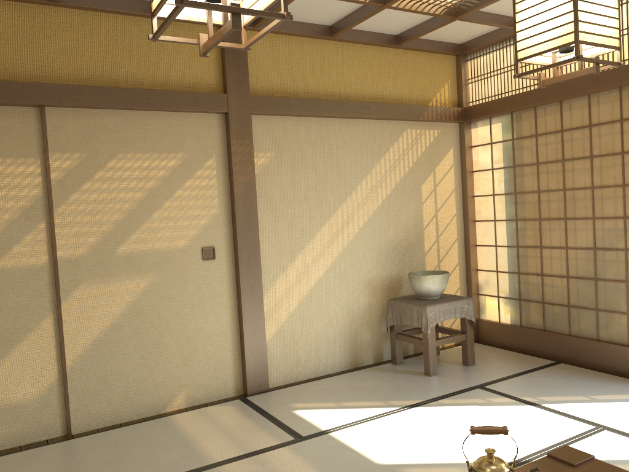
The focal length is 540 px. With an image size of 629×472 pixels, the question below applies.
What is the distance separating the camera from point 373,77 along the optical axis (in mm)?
4976

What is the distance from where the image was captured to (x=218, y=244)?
4251mm

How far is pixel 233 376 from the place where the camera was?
170 inches

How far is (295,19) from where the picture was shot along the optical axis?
4452 mm

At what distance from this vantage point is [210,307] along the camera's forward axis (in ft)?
13.8

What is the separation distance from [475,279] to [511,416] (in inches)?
84.6

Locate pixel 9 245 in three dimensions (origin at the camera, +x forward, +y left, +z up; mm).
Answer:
(3558, 1992, -62)

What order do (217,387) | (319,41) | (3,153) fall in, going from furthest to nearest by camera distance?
(319,41), (217,387), (3,153)

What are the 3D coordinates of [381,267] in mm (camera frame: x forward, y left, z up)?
(5036, -616, -292)

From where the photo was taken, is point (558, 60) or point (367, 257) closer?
point (558, 60)

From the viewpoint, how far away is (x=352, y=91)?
4.86 meters

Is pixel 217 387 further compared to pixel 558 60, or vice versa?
pixel 217 387

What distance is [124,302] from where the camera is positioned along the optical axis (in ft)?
12.8

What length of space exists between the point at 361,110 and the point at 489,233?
1797 mm

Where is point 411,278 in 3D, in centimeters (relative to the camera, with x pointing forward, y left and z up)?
(472, -84, -36)

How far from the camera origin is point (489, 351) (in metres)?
5.12

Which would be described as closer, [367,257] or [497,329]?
[367,257]

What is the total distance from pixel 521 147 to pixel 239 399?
3.32 m

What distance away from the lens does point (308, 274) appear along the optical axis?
465 cm

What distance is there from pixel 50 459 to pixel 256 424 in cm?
128

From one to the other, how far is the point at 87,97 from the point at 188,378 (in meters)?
2.16

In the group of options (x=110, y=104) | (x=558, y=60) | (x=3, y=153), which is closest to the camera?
(x=558, y=60)

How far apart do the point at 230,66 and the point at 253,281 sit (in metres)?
1.68
